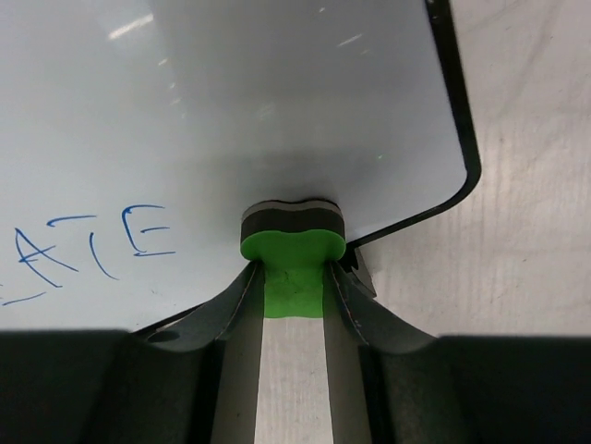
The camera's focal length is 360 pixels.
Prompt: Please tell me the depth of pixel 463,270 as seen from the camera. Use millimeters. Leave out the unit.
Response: 184

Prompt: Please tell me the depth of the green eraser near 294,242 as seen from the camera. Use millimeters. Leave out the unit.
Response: 136

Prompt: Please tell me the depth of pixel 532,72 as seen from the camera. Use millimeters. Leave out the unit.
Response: 157

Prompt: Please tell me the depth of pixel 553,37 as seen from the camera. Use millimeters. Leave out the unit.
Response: 152

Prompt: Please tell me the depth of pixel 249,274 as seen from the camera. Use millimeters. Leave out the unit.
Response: 122

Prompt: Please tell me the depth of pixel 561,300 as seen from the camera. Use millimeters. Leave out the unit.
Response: 174

